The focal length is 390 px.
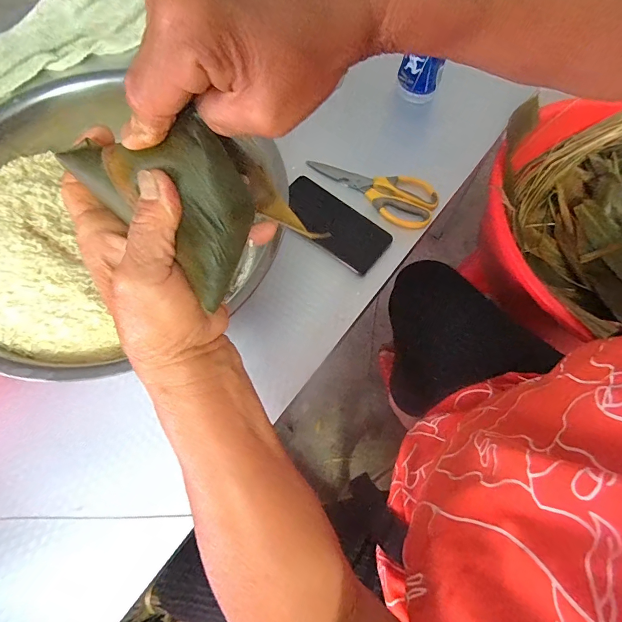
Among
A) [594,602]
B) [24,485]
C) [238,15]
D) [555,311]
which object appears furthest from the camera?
[555,311]

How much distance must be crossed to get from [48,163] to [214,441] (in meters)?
0.48

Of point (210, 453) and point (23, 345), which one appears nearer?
point (210, 453)

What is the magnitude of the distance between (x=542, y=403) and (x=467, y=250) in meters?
0.92

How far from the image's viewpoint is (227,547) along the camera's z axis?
0.22 meters

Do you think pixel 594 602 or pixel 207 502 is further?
pixel 207 502

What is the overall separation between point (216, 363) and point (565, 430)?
213 millimetres

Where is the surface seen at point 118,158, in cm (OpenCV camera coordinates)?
(-9.5, -7.6, 19.8)

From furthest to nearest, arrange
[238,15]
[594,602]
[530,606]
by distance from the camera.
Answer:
[530,606] > [594,602] > [238,15]

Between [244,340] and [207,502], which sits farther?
[244,340]

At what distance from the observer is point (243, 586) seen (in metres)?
0.22

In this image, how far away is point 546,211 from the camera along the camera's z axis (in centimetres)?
79.2

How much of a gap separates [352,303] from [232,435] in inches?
12.32

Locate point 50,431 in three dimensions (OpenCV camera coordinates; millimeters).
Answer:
(-287, 132, 463)

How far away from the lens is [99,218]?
210 mm

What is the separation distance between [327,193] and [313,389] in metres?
0.57

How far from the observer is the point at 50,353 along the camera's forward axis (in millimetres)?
390

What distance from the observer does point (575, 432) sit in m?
0.23

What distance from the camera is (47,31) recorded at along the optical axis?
652 mm

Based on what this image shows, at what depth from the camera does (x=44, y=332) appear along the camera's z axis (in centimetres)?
39.0

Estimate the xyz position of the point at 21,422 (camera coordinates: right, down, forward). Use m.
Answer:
(-0.321, 0.123, 0.469)

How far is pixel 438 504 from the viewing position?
0.28 m

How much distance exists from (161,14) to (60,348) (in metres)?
0.34
